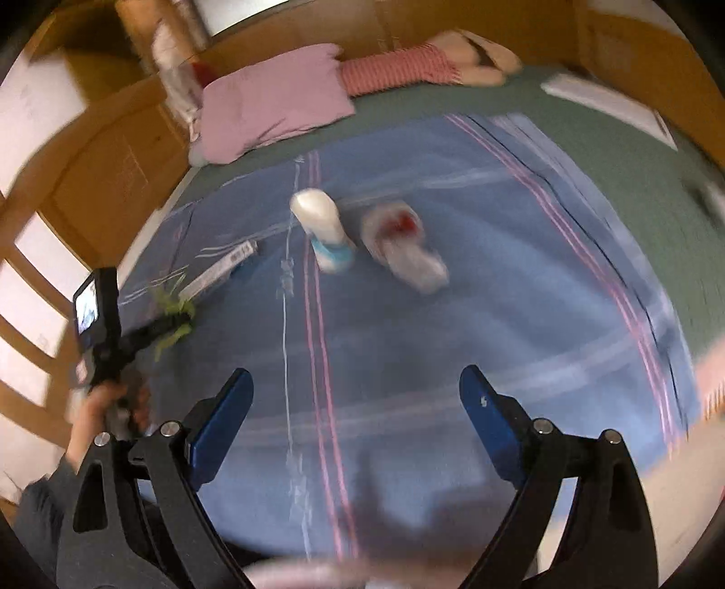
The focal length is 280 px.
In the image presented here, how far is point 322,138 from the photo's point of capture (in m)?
0.610

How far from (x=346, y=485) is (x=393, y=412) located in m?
0.076

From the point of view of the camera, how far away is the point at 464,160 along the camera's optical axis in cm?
40.0

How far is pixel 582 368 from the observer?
0.606ft

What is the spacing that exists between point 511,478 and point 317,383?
0.212 meters

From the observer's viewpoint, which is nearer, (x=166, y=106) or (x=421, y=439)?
(x=421, y=439)

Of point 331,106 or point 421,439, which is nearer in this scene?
point 421,439

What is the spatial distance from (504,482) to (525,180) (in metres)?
0.389

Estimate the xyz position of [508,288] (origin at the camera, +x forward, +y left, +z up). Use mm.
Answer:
(254, -150, 6)

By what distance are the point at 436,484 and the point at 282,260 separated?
32.2 cm

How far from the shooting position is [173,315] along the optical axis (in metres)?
0.273

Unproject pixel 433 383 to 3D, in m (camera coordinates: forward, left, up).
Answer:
(0.225, -0.063, -0.077)

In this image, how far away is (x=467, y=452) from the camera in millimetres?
183

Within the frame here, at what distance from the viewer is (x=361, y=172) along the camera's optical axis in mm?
453

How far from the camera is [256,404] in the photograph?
0.839 feet

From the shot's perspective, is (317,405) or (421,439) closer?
(421,439)

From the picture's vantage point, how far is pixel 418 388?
22.6 centimetres

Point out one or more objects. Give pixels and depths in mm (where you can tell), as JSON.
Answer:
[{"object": "cup", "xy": [325, 230], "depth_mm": 279}, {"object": "crumpled clear bag", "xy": [403, 243]}, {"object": "wooden wall", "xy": [108, 150]}, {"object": "green paper", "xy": [182, 330], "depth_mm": 331}]
